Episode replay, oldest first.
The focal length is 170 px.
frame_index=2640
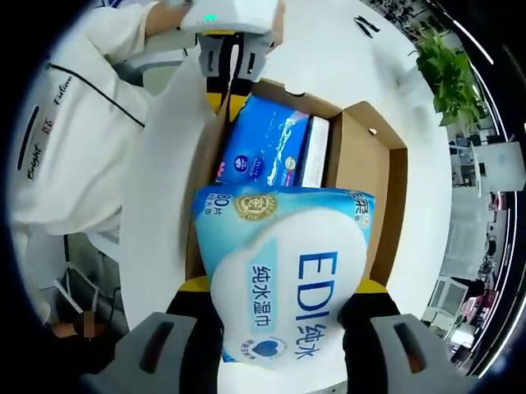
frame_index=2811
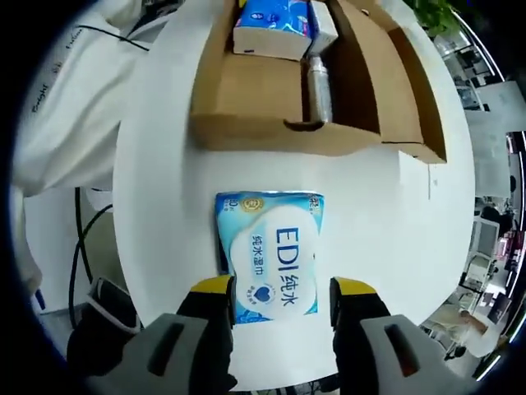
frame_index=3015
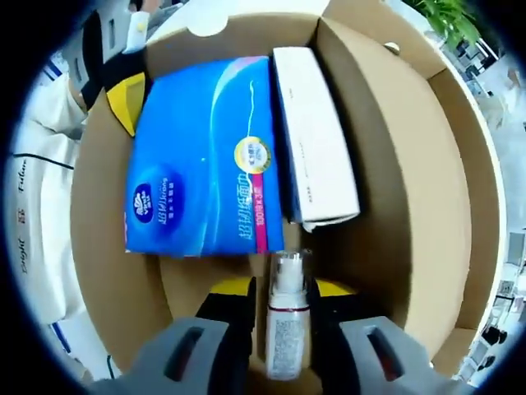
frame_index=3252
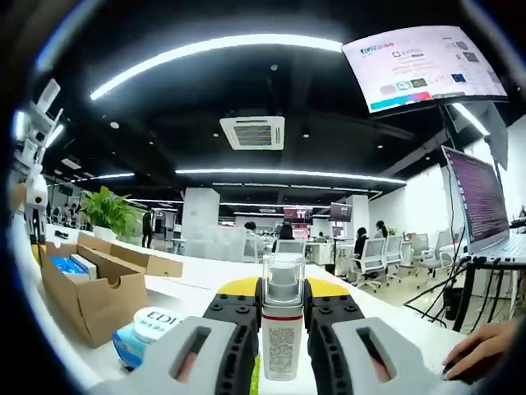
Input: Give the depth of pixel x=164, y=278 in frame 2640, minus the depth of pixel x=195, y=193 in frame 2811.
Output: 3.6 centimetres
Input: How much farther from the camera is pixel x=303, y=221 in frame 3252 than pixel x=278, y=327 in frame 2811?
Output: 319.2 centimetres
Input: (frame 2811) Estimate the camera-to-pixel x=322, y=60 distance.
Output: 17.5 centimetres
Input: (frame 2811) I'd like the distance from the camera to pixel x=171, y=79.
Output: 16.1 centimetres
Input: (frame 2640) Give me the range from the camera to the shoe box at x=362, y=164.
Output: 23.3 centimetres
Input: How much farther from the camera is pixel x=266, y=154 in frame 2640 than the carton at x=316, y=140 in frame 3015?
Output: 13.3 centimetres
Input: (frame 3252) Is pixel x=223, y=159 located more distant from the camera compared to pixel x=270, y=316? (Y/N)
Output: Y
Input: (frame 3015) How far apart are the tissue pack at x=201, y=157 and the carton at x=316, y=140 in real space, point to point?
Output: 5.5 centimetres
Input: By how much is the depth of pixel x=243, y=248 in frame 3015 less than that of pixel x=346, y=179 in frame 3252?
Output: 434.5 centimetres
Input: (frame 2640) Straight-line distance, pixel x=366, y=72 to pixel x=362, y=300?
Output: 58.2 centimetres
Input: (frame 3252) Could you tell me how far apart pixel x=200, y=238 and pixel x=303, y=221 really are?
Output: 246.7 centimetres
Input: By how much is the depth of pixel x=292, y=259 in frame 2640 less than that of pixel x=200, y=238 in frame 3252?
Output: 112.9 centimetres
